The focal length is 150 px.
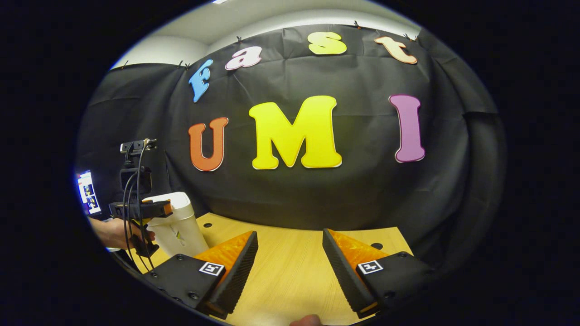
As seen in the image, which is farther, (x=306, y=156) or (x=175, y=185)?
(x=175, y=185)

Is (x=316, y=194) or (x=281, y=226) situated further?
(x=281, y=226)

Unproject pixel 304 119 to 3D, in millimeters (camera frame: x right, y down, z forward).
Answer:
(47, -200, 509)

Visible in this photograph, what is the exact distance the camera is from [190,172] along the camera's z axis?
0.729 meters

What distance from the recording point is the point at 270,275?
35.7 cm

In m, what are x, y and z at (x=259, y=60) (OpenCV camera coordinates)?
(-0.166, -0.630, 0.542)

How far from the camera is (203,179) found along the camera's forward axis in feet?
2.315

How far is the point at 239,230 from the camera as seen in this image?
646 mm

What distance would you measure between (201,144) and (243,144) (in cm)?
29.1

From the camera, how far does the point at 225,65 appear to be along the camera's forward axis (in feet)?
1.943

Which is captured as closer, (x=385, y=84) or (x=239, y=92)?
(x=385, y=84)

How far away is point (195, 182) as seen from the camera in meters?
0.726

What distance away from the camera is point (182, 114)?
0.712 meters

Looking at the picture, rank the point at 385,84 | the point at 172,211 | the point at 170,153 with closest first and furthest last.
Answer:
1. the point at 172,211
2. the point at 385,84
3. the point at 170,153

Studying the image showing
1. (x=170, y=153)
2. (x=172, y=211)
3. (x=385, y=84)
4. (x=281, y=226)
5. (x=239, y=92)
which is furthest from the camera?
(x=170, y=153)

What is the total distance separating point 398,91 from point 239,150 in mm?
756

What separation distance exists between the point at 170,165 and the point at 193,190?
0.893 feet

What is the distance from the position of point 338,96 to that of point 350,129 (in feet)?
0.506

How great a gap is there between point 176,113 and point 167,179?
1.729ft

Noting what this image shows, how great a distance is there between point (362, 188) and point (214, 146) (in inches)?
27.98

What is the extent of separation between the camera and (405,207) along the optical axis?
48.3 centimetres

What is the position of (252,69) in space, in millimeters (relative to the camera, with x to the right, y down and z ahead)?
(-198, -558, 555)

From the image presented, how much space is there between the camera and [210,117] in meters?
0.644
